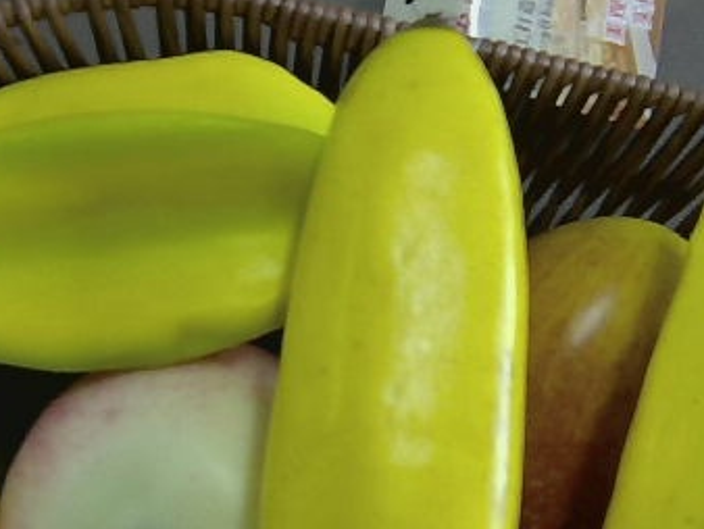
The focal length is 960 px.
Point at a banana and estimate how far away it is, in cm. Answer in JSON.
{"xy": [394, 434], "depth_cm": 13.0}
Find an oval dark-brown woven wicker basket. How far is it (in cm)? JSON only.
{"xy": [613, 142], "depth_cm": 21.2}
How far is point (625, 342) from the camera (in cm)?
17.9
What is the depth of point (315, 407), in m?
0.14
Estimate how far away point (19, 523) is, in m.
0.17
